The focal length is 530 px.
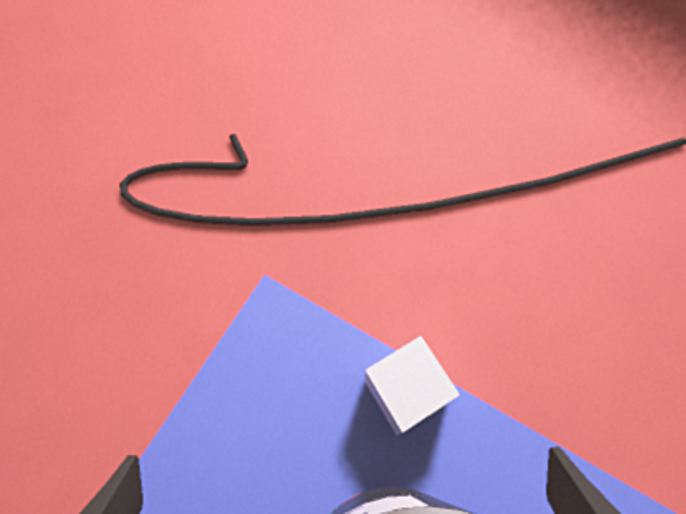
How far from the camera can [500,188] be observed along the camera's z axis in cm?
25.8

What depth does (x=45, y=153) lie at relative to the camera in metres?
0.274

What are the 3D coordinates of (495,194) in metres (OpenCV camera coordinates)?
(0.076, -0.031, 0.258)

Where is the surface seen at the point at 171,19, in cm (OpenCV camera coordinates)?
(-10.4, -14.4, 30.7)

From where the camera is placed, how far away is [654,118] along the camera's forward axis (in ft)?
0.907

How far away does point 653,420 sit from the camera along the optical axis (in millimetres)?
224

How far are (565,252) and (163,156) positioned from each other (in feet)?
0.681

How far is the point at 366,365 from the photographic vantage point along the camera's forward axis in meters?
0.232

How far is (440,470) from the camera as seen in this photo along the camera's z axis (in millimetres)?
218

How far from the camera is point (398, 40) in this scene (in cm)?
29.8

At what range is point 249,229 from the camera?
25.7 centimetres

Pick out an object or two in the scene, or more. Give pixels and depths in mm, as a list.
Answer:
- block (409,385): 204 mm
